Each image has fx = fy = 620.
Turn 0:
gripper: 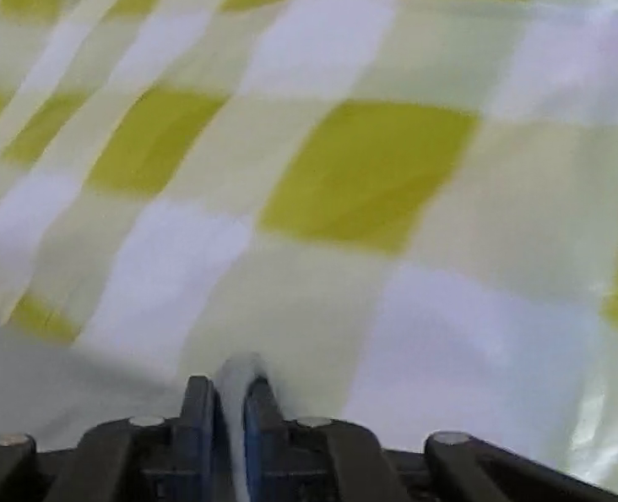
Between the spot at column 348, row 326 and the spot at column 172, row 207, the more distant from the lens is the spot at column 172, row 207.
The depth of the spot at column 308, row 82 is 23.0 centimeters.
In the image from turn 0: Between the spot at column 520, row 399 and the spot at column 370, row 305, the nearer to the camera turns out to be the spot at column 520, row 399.
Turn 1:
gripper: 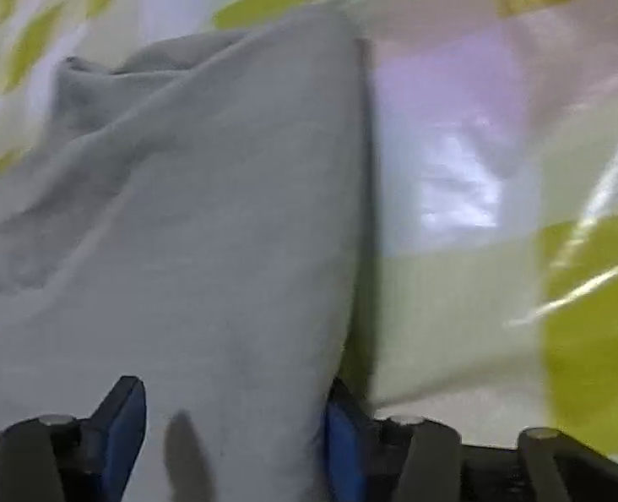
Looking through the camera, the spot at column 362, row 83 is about 16.8 centimeters away.
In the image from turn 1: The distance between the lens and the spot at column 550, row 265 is 12.9 centimeters.
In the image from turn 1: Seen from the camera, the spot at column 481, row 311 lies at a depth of 13.2 centimeters.
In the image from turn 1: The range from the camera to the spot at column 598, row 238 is 12.4 centimeters.
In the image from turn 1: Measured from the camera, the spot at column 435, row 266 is 14.7 centimeters away.
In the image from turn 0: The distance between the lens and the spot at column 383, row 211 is 18.1 centimeters.
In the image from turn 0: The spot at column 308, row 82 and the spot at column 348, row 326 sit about 10.4 centimeters from each other.
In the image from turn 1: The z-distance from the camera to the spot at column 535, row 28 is 14.3 centimeters.
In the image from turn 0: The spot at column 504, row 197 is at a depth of 16.3 centimeters.
